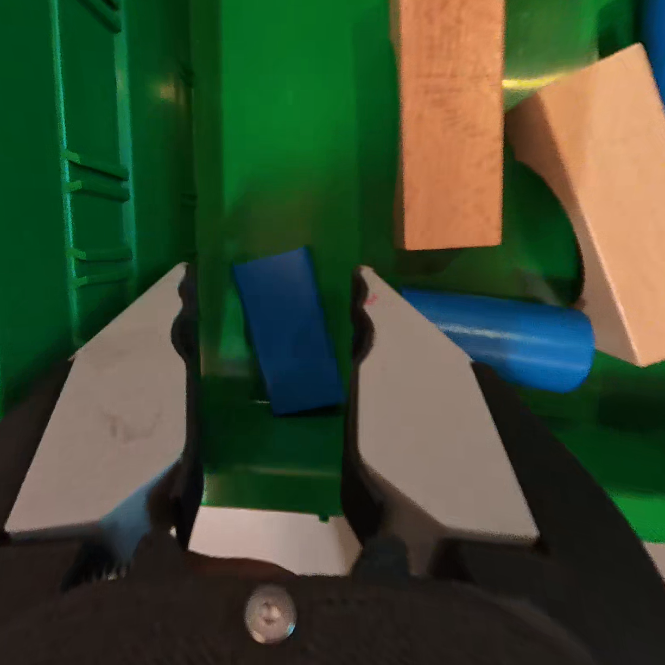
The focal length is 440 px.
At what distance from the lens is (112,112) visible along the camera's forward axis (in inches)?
4.38

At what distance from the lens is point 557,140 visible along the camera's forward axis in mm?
137

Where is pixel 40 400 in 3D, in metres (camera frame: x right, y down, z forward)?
(-0.055, 0.013, 0.077)

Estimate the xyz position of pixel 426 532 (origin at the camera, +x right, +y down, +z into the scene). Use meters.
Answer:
(0.013, 0.028, 0.068)

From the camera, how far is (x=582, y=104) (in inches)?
5.29

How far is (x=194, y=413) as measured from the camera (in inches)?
3.08

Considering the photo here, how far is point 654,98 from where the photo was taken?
13.4cm

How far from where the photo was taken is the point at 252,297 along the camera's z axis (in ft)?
0.524

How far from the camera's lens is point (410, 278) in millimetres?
175

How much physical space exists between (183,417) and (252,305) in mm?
87

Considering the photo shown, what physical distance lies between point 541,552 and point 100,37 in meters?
0.144

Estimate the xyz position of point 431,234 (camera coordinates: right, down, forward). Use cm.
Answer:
(3.0, -3.2, 14.2)

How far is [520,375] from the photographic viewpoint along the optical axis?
0.151 metres

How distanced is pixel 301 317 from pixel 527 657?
12.1 cm

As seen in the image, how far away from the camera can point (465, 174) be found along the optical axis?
13.8 cm
